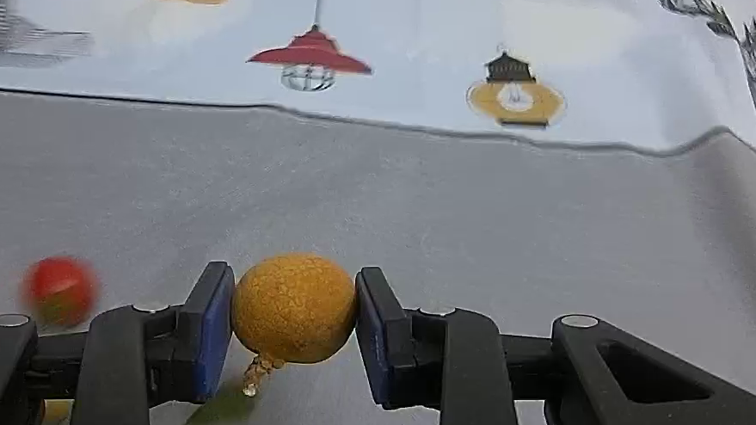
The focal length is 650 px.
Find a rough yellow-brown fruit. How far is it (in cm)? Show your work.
Position in the image: (294, 308)
Opposite edges: (294, 252), (294, 362)
Size in the image = 362 - 252 = 110 px
True size ≈ 2.4 cm
Distance = focal length × true size / size in the image = 650 × 2.4 / 110 = 14.2 cm
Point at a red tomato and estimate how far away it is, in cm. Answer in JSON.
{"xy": [60, 285], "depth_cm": 24.3}
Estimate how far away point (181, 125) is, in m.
0.37
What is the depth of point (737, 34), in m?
0.45
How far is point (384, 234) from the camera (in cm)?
30.3
